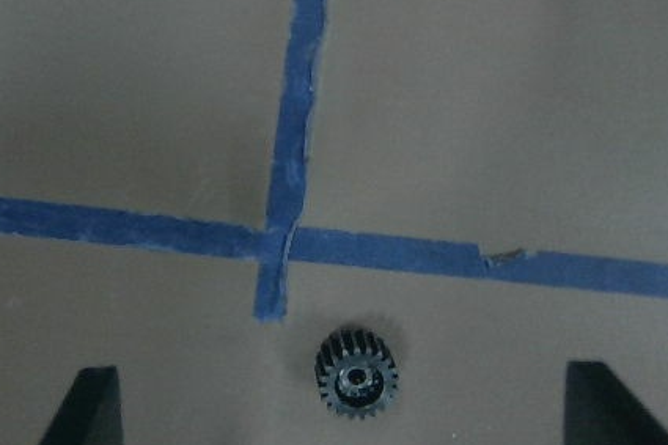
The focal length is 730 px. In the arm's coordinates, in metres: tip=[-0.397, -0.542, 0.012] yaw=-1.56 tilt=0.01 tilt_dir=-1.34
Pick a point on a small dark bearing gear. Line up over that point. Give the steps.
Small dark bearing gear: at (356, 365)
Going straight down, the gripper lands at: (324, 305)
Error right in the picture ≈ 0.008 m
Error up in the picture ≈ -0.015 m
Picture right, in the arm's axes = (cos(yaw), sin(yaw)) = (cos(-1.56), sin(-1.56)) = (0.011, -1.000)
Picture up, in the arm's axes = (-sin(yaw), cos(yaw)) = (1.000, 0.011)
Move = error right · picture right + error up · picture up = 0.008 · (0.011, -1.000) + (-0.015) · (1.000, 0.011) = (-0.015, -0.008) m
Target = tip + move = (-0.397, -0.542) + (-0.015, -0.008) = (-0.412, -0.550) m
Distance to move = √((-0.015)² + (-0.008)²) = 0.017 m
Lined up to begin with (within 0.02 m)? 0.017 < 0.02, so yes
